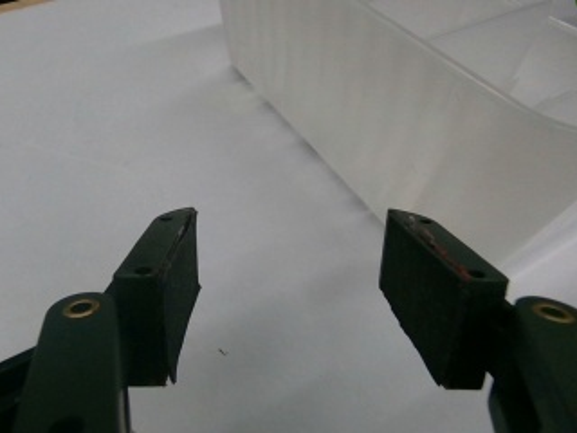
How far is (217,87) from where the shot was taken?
26.0cm

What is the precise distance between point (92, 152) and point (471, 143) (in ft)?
0.633

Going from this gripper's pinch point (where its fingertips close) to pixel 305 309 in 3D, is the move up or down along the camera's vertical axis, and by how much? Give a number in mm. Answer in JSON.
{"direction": "down", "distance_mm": 32}

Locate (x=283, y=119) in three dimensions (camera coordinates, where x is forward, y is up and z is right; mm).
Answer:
(243, 60, -3)

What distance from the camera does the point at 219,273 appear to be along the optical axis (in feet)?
0.574

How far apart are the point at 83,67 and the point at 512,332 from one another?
0.300 m

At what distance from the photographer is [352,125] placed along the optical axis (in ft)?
0.589

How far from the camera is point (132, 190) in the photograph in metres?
0.202

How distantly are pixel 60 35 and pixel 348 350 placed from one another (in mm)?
316

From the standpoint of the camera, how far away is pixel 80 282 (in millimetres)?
167

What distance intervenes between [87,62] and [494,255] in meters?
0.284

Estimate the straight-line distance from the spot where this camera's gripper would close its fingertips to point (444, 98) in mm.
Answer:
69

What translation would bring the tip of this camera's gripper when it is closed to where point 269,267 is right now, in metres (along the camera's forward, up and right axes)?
(0.065, -0.016, -0.008)

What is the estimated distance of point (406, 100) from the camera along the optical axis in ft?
0.470

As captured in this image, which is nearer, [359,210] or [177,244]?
[177,244]

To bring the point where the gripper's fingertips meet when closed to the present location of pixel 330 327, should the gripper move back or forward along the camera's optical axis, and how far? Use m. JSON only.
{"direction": "forward", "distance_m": 0.050}

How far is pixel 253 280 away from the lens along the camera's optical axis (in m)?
0.174

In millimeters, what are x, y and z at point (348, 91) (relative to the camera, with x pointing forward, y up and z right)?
(170, 54, 25)

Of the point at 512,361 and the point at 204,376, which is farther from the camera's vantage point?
the point at 204,376

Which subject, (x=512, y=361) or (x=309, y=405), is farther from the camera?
(x=309, y=405)

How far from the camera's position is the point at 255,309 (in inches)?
6.52

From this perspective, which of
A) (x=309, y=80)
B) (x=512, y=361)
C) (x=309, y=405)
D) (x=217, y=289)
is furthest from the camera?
(x=309, y=80)

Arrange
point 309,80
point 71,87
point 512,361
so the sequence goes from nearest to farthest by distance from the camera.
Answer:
1. point 512,361
2. point 309,80
3. point 71,87

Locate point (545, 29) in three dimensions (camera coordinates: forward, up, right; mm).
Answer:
(223, 101, 138)

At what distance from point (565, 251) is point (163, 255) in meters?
0.194

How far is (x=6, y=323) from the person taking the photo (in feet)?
0.503

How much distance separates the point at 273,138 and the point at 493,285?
17.6 cm
